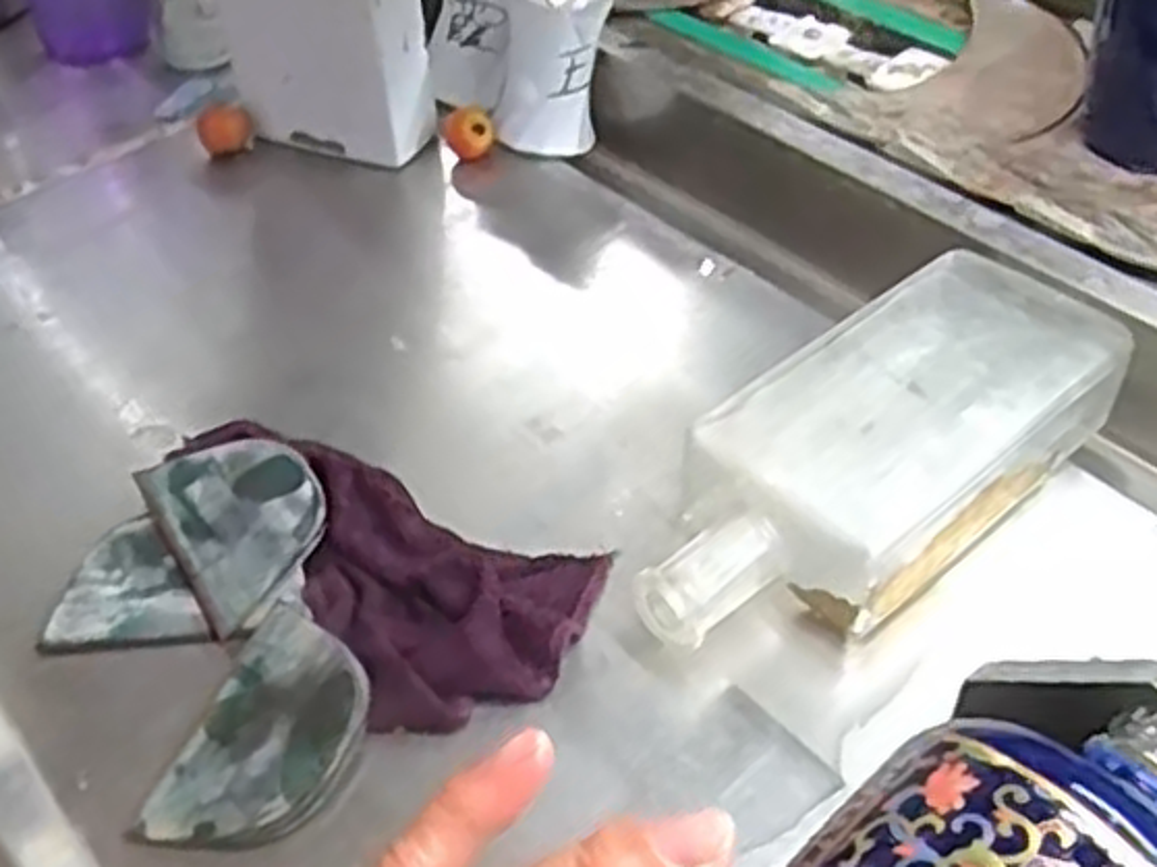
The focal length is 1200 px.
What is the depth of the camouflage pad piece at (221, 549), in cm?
45.9
